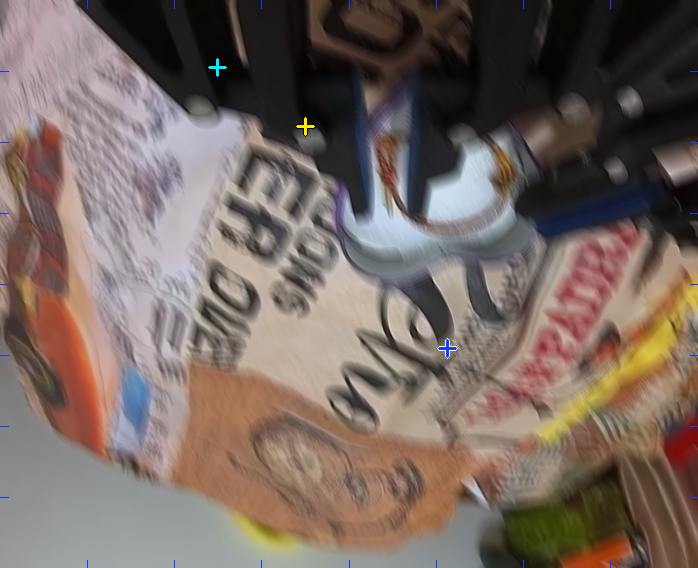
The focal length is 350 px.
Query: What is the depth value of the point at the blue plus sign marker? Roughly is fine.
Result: 23 centimetres
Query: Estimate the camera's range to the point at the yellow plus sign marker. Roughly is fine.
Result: 8 centimetres
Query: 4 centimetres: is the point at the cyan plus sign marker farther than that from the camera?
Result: Yes
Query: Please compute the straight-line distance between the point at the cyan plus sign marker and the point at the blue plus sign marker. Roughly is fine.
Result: 21 centimetres
